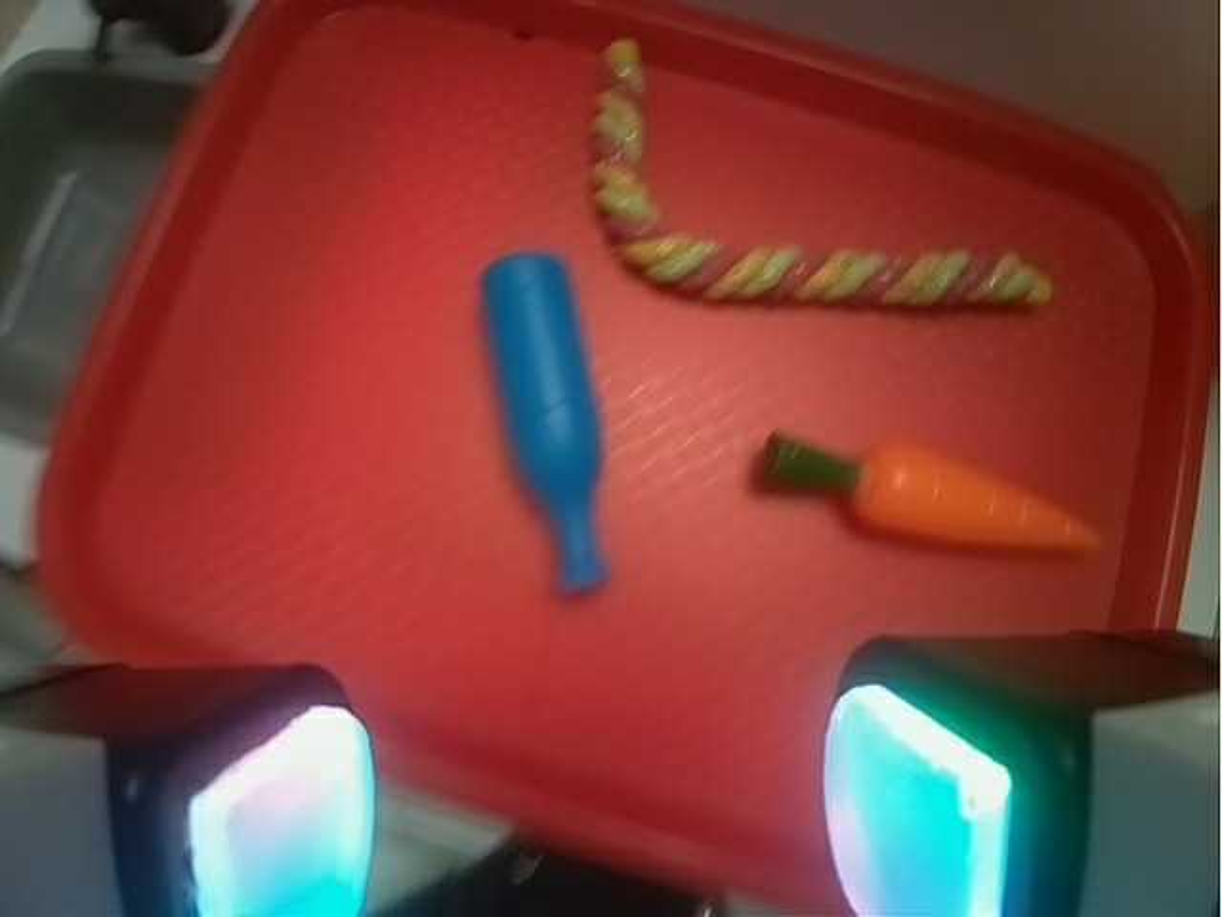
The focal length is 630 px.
**Question:** wondering how long the blue bottle at 541,394 is
I need it in inches.
**Answer:** 4.3

**Question:** Let's figure out how wide the blue bottle at 541,394 is. I need it in inches.
**Answer:** 1.2

**Question:** how far away is the orange toy carrot at 957,497 from the camera in this shot
I need it in inches.
**Answer:** 8.2

**Question:** how far the orange toy carrot at 957,497 from the tray at 289,383
I need it in inches.
**Answer:** 9.6

